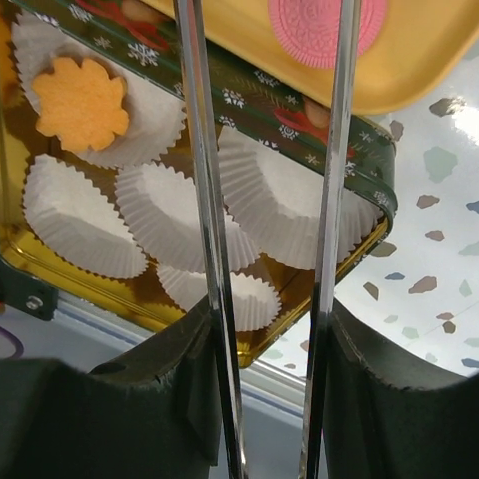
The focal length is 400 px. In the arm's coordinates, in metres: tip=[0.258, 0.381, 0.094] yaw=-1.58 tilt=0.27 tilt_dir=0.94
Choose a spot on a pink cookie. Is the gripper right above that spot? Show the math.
Pink cookie: pixel (303, 23)
Going straight down, the gripper lands at: (302, 190)
Error right in the picture ≈ -0.004 m
Error up in the picture ≈ 0.077 m
Picture right, in the arm's axes = (cos(yaw), sin(yaw)) = (cos(-1.58), sin(-1.58)) = (-0.009, -1.000)
Picture up, in the arm's axes = (-sin(yaw), cos(yaw)) = (1.000, -0.009)
Move = error right × picture right + error up × picture up = -0.004 × (-0.009, -1.000) + 0.077 × (1.000, -0.009) = (0.077, 0.003) m
New position = tip + move = (0.258, 0.381) + (0.077, 0.003) = (0.335, 0.384) m
Distance to move = √(0.077² + 0.003²) = 0.077 m
Lined up (within 0.02 m)? 0.077 ≥ 0.02, so no
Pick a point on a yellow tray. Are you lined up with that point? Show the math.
Yellow tray: pixel (428, 34)
Going straight down, the gripper lands at: (302, 190)
Error right in the picture ≈ 0.043 m
Error up in the picture ≈ 0.074 m
Picture right, in the arm's axes = (cos(yaw), sin(yaw)) = (cos(-1.58), sin(-1.58)) = (-0.009, -1.000)
Picture up, in the arm's axes = (-sin(yaw), cos(yaw)) = (1.000, -0.009)
Move = error right × picture right + error up × picture up = 0.043 × (-0.009, -1.000) + 0.074 × (1.000, -0.009) = (0.074, -0.044) m
New position = tip + move = (0.258, 0.381) + (0.074, -0.044) = (0.332, 0.337) m
Distance to move = √(0.074² + (-0.044)²) = 0.086 m
Lined up (within 0.02 m)? 0.086 ≥ 0.02, so no
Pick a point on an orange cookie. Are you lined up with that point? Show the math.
Orange cookie: pixel (83, 113)
Going straight down, the gripper lands at: (302, 190)
Error right in the picture ≈ -0.105 m
Error up in the picture ≈ 0.036 m
Picture right, in the arm's axes = (cos(yaw), sin(yaw)) = (cos(-1.58), sin(-1.58)) = (-0.009, -1.000)
Picture up, in the arm's axes = (-sin(yaw), cos(yaw)) = (1.000, -0.009)
Move = error right × picture right + error up × picture up = -0.105 × (-0.009, -1.000) + 0.036 × (1.000, -0.009) = (0.037, 0.105) m
New position = tip + move = (0.258, 0.381) + (0.037, 0.105) = (0.295, 0.486) m
Distance to move = √(0.037² + 0.105²) = 0.111 m
Lined up (within 0.02 m)? 0.111 ≥ 0.02, so no
